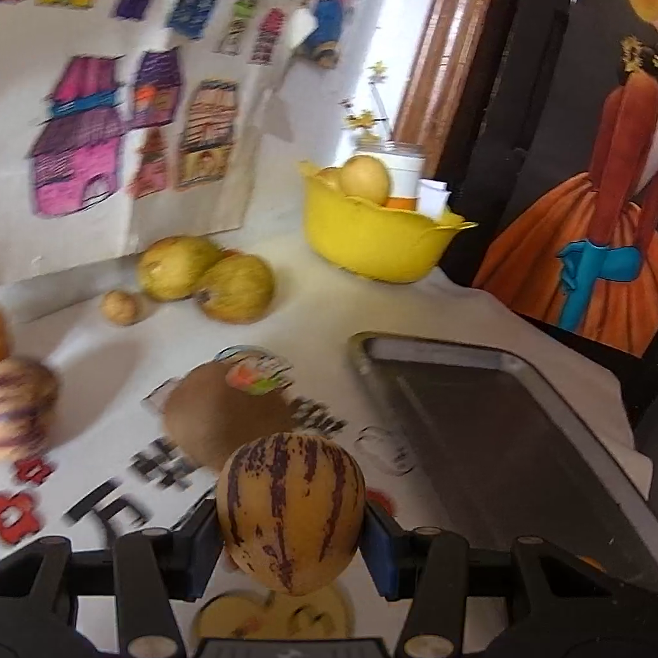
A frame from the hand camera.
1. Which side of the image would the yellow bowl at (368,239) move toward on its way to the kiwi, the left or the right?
Left
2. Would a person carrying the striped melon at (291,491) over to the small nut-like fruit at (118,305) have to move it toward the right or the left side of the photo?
Left
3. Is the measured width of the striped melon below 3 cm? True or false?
False
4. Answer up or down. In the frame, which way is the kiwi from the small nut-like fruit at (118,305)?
Down
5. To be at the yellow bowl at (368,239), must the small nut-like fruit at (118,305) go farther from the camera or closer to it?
Farther
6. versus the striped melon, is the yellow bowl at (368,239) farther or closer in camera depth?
Farther
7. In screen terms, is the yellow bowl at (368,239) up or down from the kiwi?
Up
